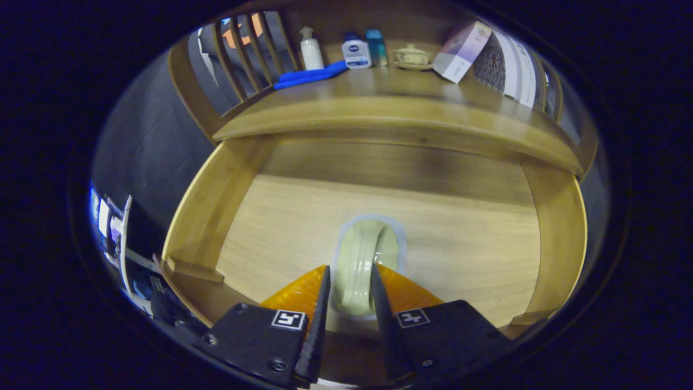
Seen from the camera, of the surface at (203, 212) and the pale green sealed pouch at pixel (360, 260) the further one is the surface at (203, 212).
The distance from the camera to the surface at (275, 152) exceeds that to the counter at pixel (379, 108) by 7 inches.
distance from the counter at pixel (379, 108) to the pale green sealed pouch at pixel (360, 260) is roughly 6 inches
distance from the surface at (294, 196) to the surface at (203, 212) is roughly 6 inches
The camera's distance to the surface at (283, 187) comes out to 10 inches.
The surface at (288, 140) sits 13 inches from the camera.
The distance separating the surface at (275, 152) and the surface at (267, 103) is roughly 5 inches.
